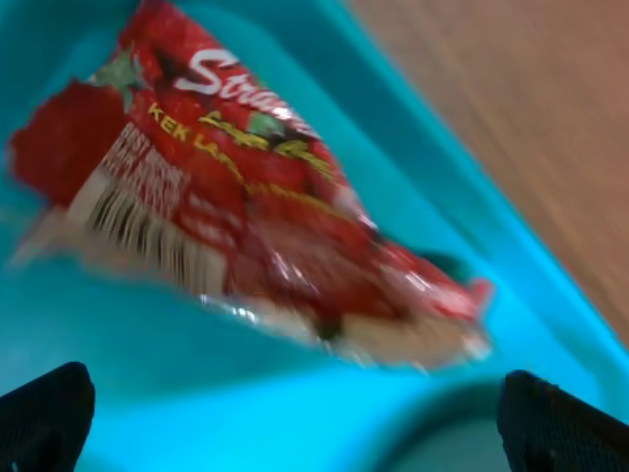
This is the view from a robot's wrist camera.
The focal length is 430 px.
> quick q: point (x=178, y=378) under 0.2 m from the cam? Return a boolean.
True
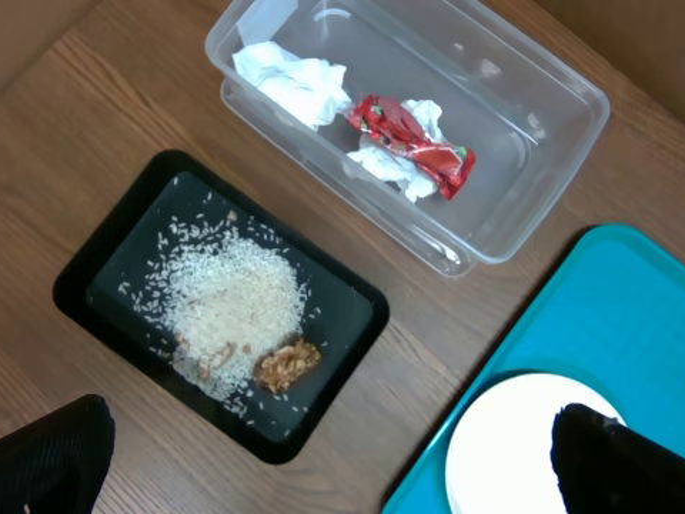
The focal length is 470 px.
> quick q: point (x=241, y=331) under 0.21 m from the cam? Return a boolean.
False
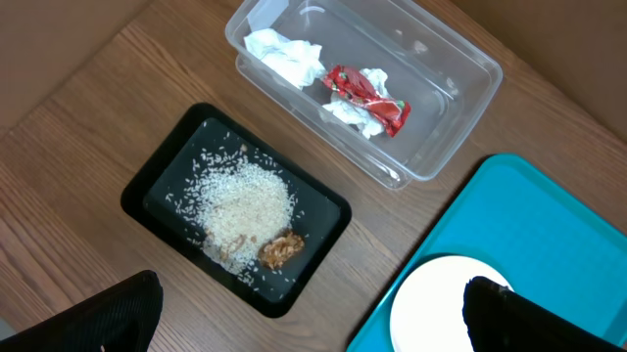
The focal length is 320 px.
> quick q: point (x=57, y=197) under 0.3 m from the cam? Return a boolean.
False
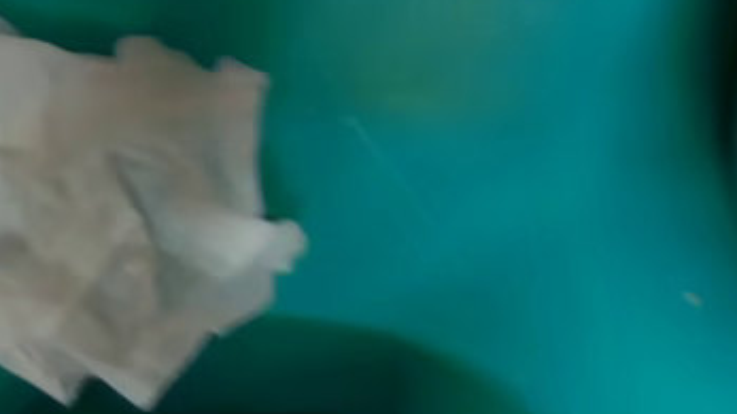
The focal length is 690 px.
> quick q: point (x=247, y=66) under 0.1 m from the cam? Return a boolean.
False
